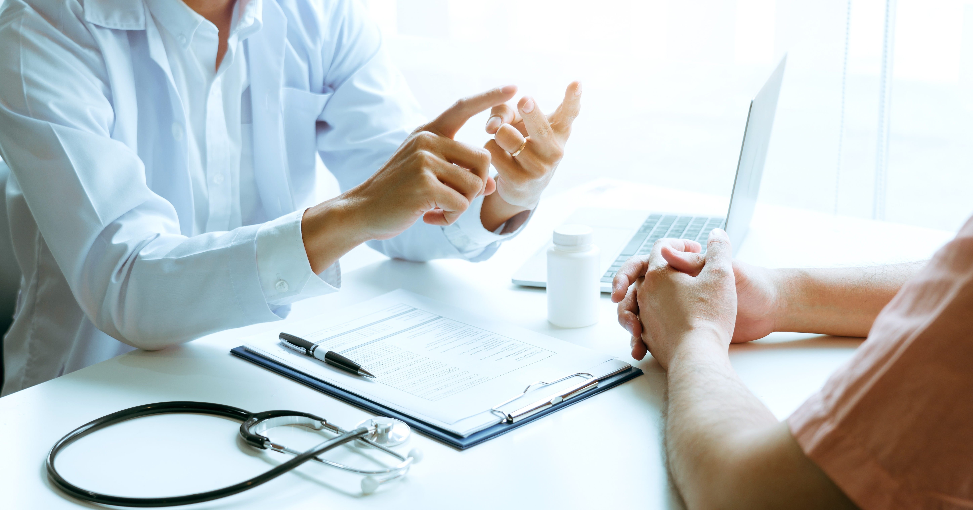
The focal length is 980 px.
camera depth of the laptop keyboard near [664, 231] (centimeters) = 111.0
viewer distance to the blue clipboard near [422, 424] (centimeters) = 70.0
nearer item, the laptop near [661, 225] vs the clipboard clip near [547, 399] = clipboard clip
